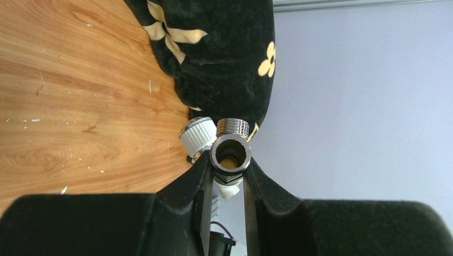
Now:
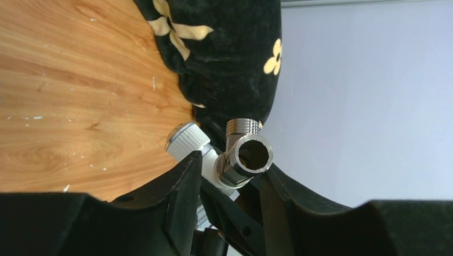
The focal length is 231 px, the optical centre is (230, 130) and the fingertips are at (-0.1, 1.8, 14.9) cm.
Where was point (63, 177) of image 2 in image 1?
[61, 179]
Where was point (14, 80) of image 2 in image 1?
[12, 83]
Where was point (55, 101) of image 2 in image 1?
[52, 104]
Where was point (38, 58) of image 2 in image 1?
[36, 62]
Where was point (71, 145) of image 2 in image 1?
[69, 148]
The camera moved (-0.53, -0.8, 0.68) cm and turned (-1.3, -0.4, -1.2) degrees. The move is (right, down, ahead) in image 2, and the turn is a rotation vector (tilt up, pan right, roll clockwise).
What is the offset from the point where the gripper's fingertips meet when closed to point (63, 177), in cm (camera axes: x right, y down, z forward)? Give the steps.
In image 1: (61, 179)
Lens distortion: small
Corrected for the turn = (61, 179) rotated by (1.3, 0.4, 1.2) degrees = (63, 170)
Parallax in y = 170 - 177 = -7 px, too small to triangulate
Depth ~ 29.5 cm
Right of the camera ~ -21.7 cm
Down from the camera ~ 6.2 cm
Offset = (right, down, depth) - fingertips = (-21.7, 6.2, 29.5) - (-0.1, 1.8, 14.9) = (-21.6, 4.4, 14.6) cm
Would the fingertips close on that exact spot? no
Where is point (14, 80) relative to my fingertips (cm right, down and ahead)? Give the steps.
In image 1: (12, 83)
Lens distortion: small
Corrected for the turn = (12, 83) rotated by (1.3, 0.4, 1.2) degrees = (15, 73)
Parallax in y = 73 - 80 = -7 px, too small to triangulate
Depth ~ 23.6 cm
Right of the camera ~ -22.4 cm
Down from the camera ~ -5.2 cm
Offset = (right, down, depth) - fingertips = (-22.4, -5.2, 23.6) - (-0.1, 1.8, 14.9) = (-22.3, -7.0, 8.7) cm
Would the fingertips close on that exact spot? no
